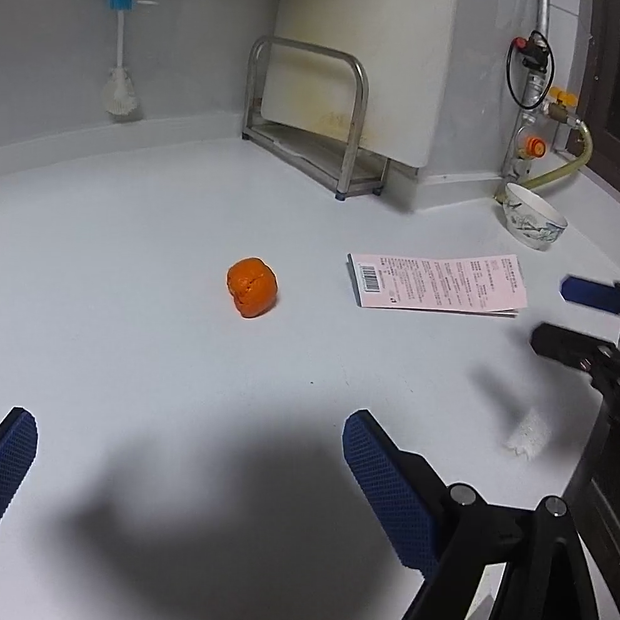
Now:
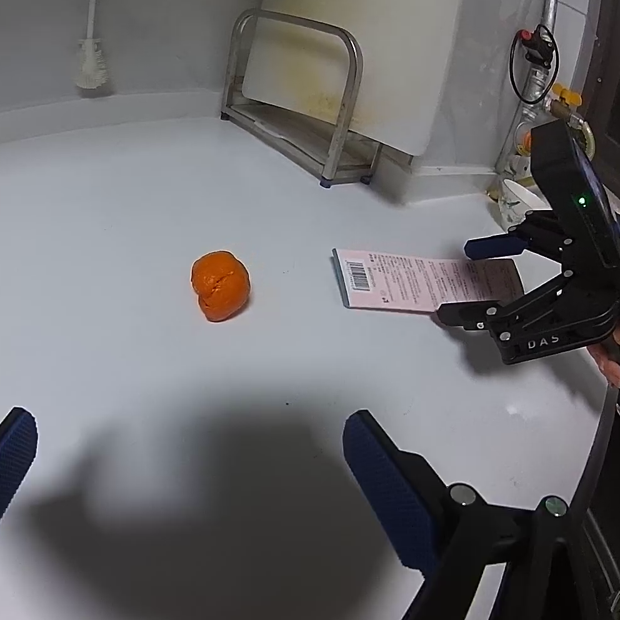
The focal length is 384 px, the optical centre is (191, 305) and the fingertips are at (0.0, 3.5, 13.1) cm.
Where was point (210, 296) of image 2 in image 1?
[243, 295]
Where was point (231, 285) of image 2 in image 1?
[261, 286]
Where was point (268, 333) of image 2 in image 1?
[292, 331]
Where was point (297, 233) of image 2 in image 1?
[316, 241]
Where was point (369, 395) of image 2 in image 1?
[376, 392]
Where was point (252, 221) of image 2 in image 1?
[276, 232]
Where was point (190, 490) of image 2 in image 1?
[214, 490]
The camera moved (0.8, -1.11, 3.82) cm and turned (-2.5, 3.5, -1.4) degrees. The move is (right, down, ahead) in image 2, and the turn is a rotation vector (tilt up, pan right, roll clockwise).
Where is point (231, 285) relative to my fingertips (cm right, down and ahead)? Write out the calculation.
Match in image 1: (261, 286)
Lens distortion: too large to triangulate
Depth by eye: about 20.9 cm
Right of the camera = (x - centre x) * depth / focal length = (231 - 191) * 20.9 / 384 = 2.2 cm
Down from the camera = (y - centre y) * depth / focal length = (285 - 305) * 20.9 / 384 = -1.1 cm
From the fingertips = (right, down, depth) - fingertips = (2.2, -1.1, 20.9) - (0.0, 3.5, 13.1) = (2.2, -4.6, 7.8) cm
Is that point where the fingertips would close? no
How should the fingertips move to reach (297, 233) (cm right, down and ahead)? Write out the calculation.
Match in image 1: (316, 241)
Lens distortion: small
Without the rotation = (316, 241) rotated by (2.5, -3.5, 1.4) degrees = (293, 228)
Disparity in y = 228 - 233 = -5 px, too small to triangulate
Depth by eye: about 30.4 cm
Right of the camera: about 8.8 cm
Down from the camera: about -5.9 cm
From the fingertips = (right, down, depth) - fingertips = (8.8, -5.9, 30.4) - (0.0, 3.5, 13.1) = (8.8, -9.4, 17.3) cm
Is that point where the fingertips would close? no
